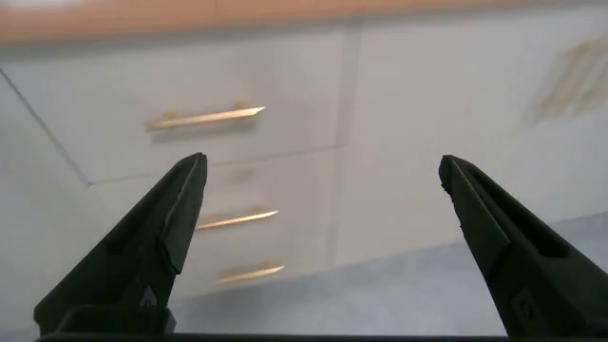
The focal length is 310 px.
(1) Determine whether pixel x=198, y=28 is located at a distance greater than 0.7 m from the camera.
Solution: No.
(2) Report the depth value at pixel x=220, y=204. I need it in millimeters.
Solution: Around 540 mm.
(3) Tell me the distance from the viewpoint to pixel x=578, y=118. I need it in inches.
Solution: Around 24.1 in.
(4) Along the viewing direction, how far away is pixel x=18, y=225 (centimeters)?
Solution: Around 47.1 cm.
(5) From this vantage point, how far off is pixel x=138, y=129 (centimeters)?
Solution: Around 39.9 cm.
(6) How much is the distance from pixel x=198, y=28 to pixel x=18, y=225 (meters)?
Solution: Around 0.426 m.
